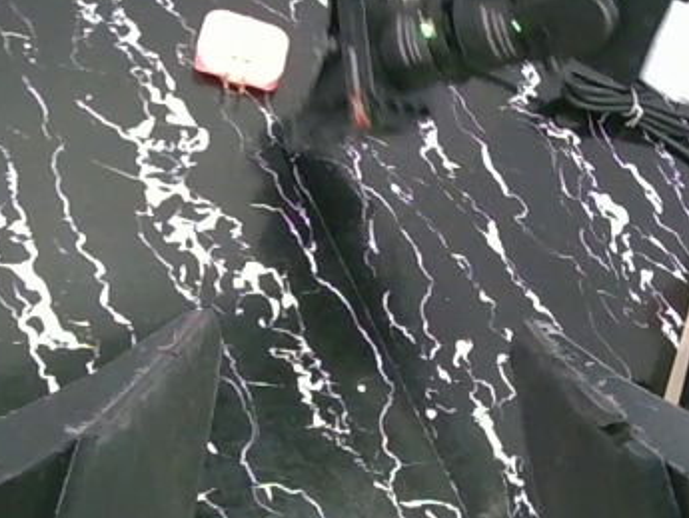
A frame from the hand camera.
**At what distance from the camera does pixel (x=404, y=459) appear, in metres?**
0.484 metres or so.

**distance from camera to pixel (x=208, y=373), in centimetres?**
Somewhere near 14.4 centimetres.

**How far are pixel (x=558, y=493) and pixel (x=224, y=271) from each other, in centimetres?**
Just about 40.6 centimetres.

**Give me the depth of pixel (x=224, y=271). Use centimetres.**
Looks like 50.8 centimetres.

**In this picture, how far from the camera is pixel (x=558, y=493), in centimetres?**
11.8 centimetres from the camera.

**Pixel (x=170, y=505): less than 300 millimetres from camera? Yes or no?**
Yes.

